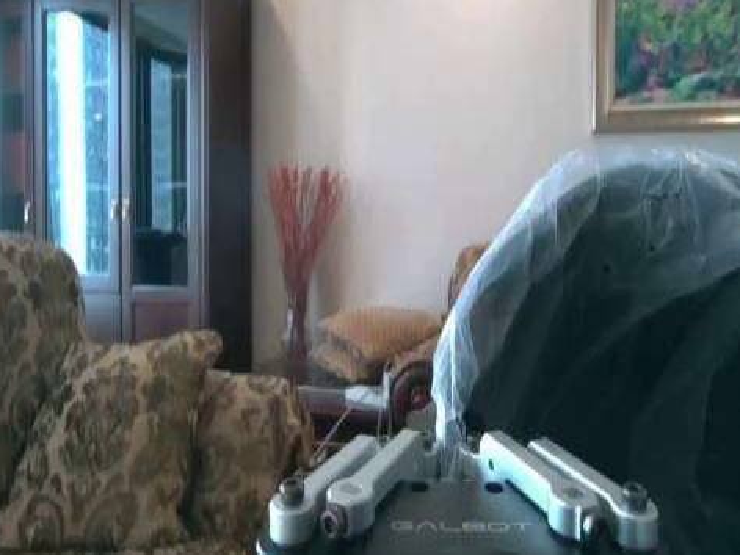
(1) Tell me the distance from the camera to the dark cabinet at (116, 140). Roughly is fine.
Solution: 270 centimeters.
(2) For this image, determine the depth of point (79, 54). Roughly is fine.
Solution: 279 centimeters.
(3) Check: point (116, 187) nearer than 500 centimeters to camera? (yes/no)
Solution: Yes.
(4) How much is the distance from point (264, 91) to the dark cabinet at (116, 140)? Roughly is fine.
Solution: 77 centimeters.
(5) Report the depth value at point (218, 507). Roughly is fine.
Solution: 126 centimeters.
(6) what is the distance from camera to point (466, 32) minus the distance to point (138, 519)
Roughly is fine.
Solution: 141 centimeters.
